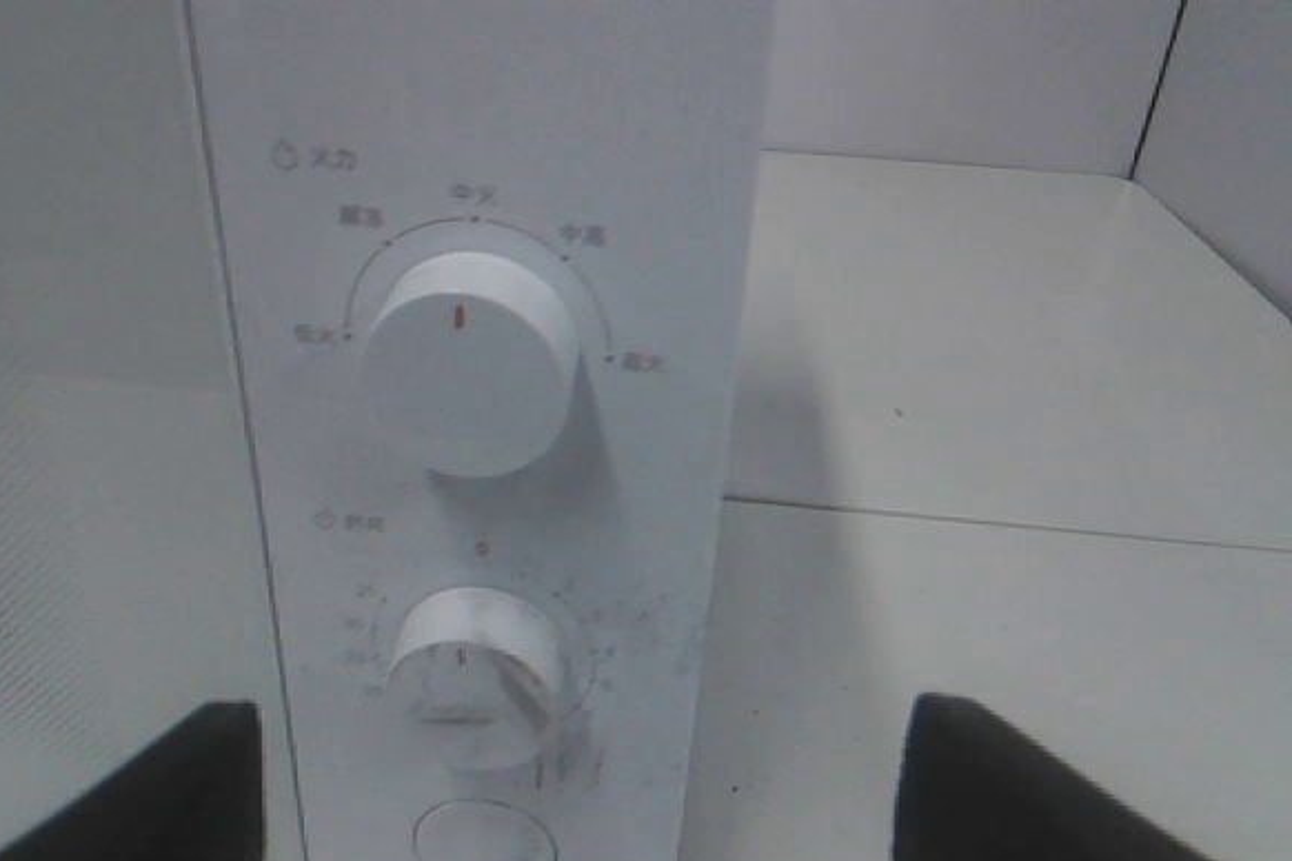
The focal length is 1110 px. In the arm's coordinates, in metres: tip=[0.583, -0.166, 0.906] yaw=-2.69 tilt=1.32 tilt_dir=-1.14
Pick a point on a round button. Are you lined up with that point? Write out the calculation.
Round button: pixel (487, 848)
Going straight down, the gripper lands: below the picture
Error right in the picture ≈ -0.011 m
Error up in the picture ≈ 0.093 m
Picture right, in the arm's axes = (cos(yaw), sin(yaw)) = (cos(-2.69), sin(-2.69)) = (-0.900, -0.436)
Picture up, in the arm's axes = (-sin(yaw), cos(yaw)) = (0.436, -0.900)
Move = error right × picture right + error up × picture up = -0.011 × (-0.900, -0.436) + 0.093 × (0.436, -0.900) = (0.050, -0.079) m
New position = tip + move = (0.583, -0.166) + (0.050, -0.079) = (0.633, -0.245) m
Distance to move = √(0.050² + (-0.079)²) = 0.093 m
Lined up (within 0.02 m)? 0.093 ≥ 0.02, so no
